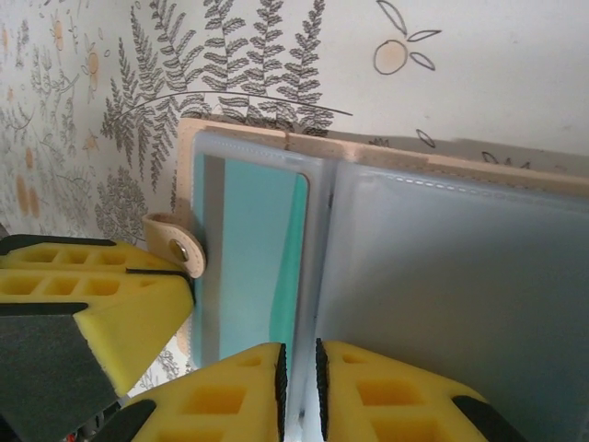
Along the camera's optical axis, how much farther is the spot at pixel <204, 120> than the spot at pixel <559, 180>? From the camera, the spot at pixel <204, 120> is more distant than the spot at pixel <559, 180> by 68 millimetres.
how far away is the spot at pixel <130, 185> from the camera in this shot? The z-distance from the camera to the spot at pixel <130, 185> is 185 millimetres.
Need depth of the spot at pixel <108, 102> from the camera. In camera coordinates, the spot at pixel <108, 102> has a depth of 189 millimetres.
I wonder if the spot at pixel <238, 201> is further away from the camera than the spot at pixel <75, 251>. no
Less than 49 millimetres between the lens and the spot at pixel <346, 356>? no
